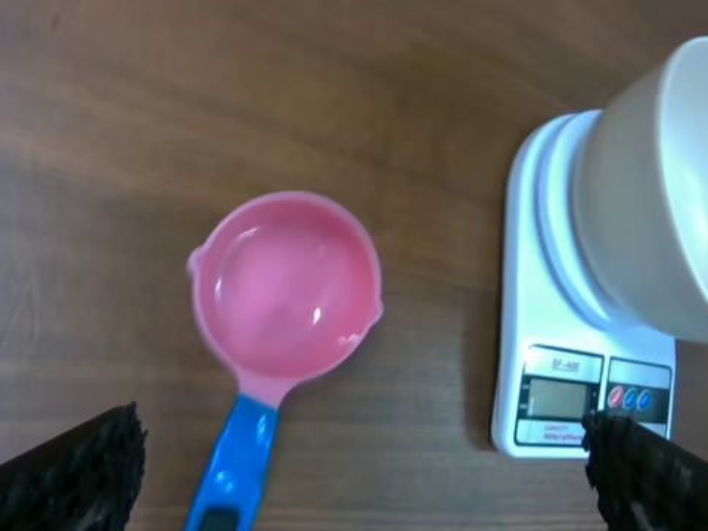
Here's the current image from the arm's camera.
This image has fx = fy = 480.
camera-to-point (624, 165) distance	21.6 centimeters
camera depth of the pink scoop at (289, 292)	21.6 centimeters
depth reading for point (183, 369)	19.7 centimeters
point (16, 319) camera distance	17.5 centimeters
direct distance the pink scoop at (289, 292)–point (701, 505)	17.2 centimeters
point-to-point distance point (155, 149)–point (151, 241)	4.0 centimeters
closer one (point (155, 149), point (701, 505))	point (701, 505)
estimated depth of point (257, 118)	22.9 centimeters
